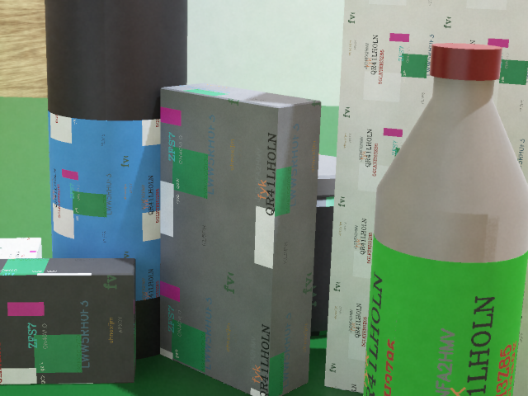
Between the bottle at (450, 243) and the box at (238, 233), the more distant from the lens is the box.
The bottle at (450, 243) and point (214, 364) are 22 centimetres apart.
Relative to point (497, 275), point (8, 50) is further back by 377 centimetres.
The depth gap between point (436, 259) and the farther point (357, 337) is 15 centimetres.
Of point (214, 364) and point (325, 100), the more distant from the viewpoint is point (325, 100).
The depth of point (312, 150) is 50 centimetres.
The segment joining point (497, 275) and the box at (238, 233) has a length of 18 centimetres.
